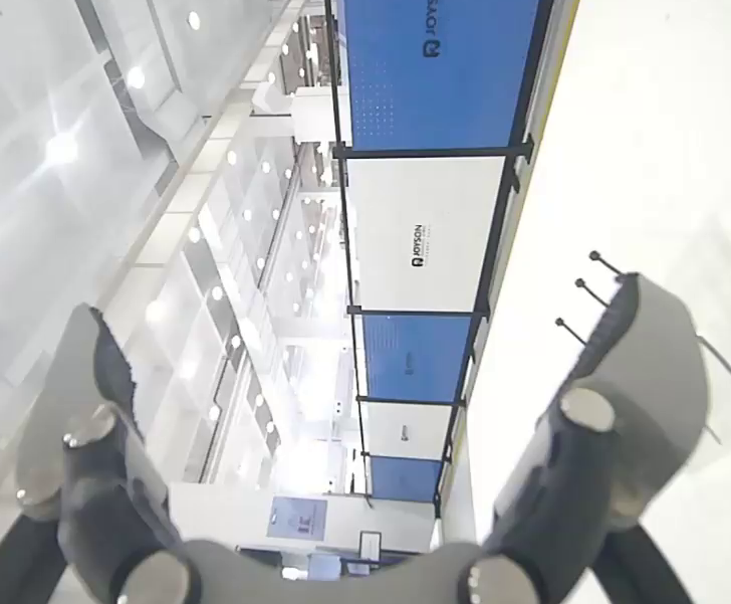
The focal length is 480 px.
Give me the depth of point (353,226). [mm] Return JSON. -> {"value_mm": 2985}
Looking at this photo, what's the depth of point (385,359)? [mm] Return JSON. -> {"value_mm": 4026}
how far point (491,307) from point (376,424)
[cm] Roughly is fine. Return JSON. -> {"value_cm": 199}
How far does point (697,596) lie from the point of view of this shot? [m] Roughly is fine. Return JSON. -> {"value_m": 0.24}
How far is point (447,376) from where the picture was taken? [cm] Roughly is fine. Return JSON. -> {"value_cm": 413}
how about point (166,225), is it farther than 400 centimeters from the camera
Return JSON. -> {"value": true}
